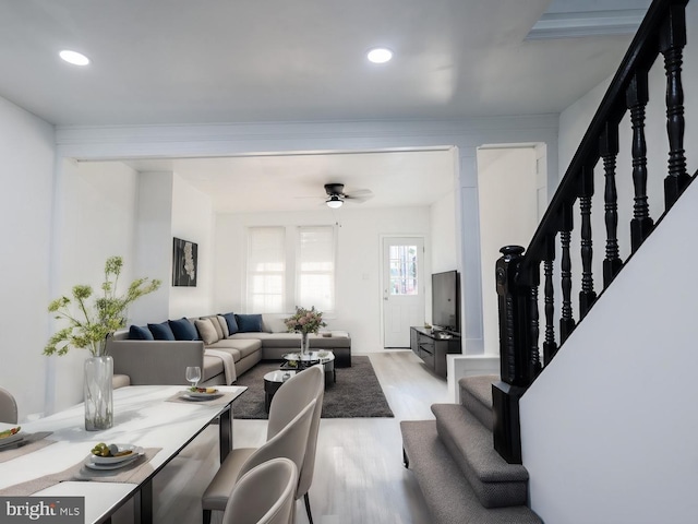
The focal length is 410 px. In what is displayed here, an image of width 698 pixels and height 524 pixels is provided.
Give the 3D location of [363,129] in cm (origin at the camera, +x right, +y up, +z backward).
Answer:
(13, 118, -368)

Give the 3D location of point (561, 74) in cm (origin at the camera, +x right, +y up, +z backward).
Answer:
(151, 134, -294)

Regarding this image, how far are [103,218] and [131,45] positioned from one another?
8.91ft

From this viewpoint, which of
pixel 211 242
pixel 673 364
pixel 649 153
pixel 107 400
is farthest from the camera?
pixel 211 242

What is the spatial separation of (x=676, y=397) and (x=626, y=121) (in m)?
2.30

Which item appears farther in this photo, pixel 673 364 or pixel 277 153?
pixel 277 153

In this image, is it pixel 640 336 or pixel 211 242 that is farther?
pixel 211 242

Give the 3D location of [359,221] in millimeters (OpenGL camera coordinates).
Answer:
(200, 788, -7930)

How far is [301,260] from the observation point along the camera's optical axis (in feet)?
26.2

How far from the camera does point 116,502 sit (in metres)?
1.16

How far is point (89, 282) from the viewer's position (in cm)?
442

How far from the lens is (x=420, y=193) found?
6.72 m

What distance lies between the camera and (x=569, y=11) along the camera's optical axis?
2.45 meters

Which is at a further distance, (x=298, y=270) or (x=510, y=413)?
(x=298, y=270)

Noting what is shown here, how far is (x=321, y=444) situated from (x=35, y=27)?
3.35 m

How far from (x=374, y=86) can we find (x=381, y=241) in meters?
4.92

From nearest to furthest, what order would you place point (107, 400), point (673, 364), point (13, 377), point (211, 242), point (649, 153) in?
point (673, 364) < point (107, 400) < point (649, 153) < point (13, 377) < point (211, 242)

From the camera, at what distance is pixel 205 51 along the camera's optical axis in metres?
2.58

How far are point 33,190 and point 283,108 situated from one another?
2.23 metres

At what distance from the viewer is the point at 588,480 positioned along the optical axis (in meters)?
1.43

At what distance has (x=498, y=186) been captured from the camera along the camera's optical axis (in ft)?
15.8

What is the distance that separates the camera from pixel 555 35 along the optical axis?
2479 millimetres

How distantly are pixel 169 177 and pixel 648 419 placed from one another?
5563 mm
